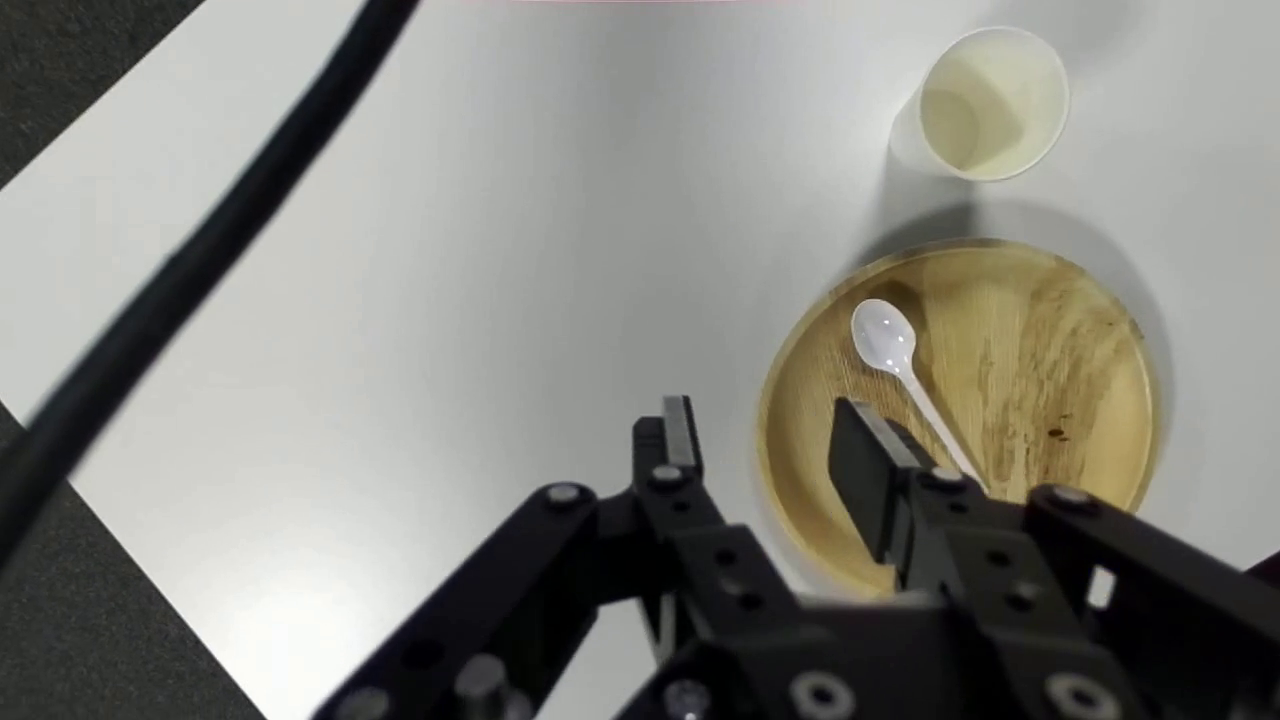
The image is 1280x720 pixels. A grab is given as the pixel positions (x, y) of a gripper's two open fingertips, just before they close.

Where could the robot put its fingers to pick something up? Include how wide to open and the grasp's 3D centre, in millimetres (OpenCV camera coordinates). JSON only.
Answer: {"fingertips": [[892, 164], [934, 137]], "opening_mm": 28, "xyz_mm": [171, -126, 413]}

